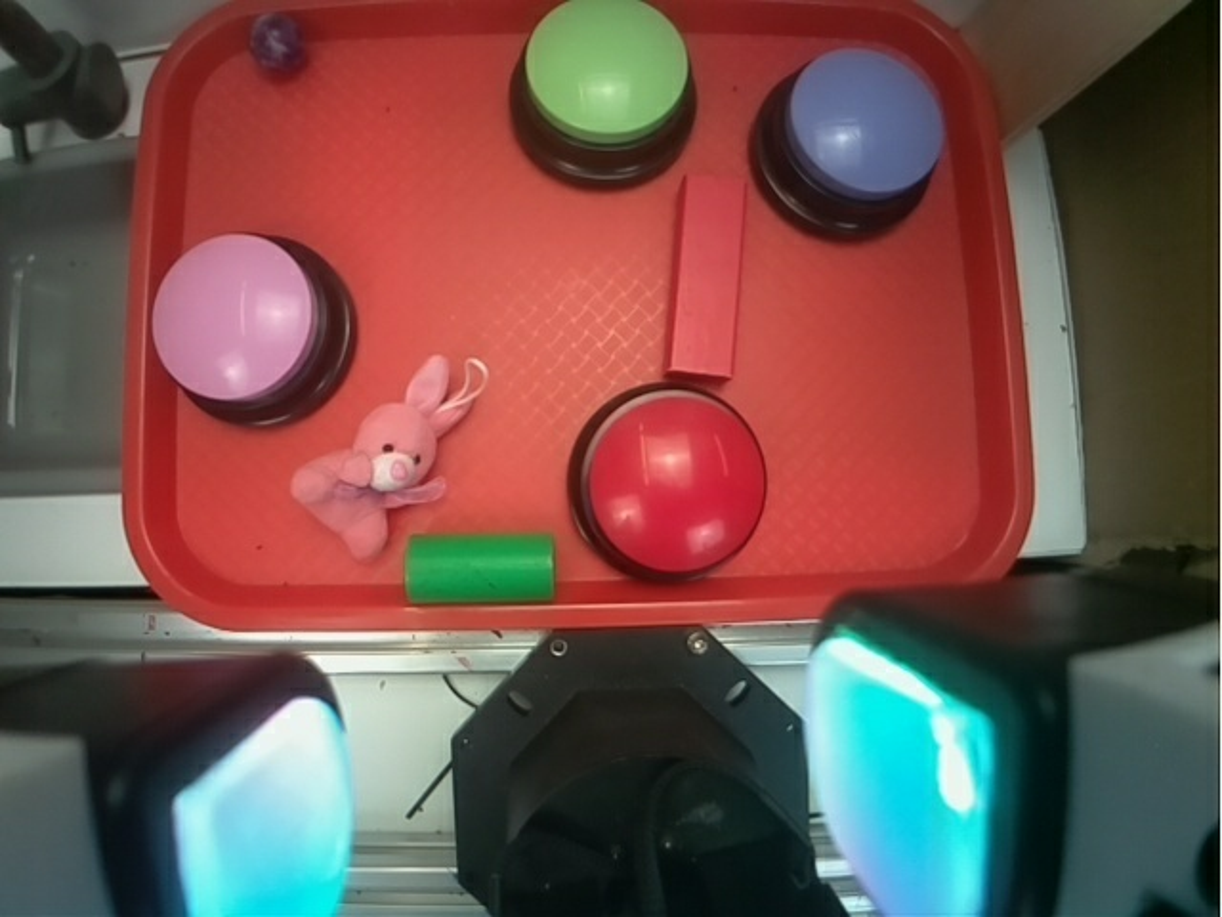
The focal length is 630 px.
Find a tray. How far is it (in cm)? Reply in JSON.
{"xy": [881, 386], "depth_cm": 28.9}
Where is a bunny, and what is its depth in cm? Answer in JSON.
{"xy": [350, 488], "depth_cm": 25.1}
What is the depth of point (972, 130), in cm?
28.4
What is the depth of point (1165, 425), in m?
0.256
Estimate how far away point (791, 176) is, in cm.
27.7
